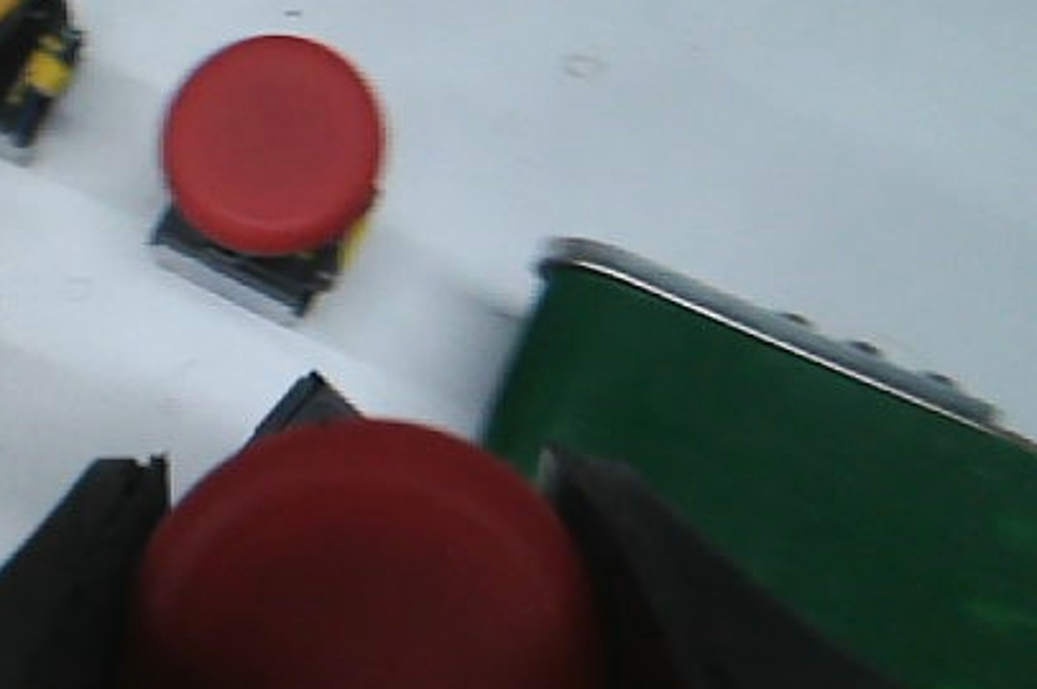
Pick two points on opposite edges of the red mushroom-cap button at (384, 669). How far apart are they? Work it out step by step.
Real size ≈ 3.6 cm
Endpoints: (126, 669), (596, 669)
Size in the image = 596 − 126 = 470 px
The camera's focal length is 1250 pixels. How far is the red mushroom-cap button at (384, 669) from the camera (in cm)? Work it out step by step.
Distance from the camera = focal length × real size / size in the image = 1250 × 3.6 / 470 = 9.6 cm
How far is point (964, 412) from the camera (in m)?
0.215
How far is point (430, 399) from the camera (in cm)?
27.7
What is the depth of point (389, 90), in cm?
29.3
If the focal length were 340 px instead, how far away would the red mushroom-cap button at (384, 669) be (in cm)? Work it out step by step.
Distance from the camera = focal length × real size / size in the image = 340 × 3.6 / 470 = 2.6 cm
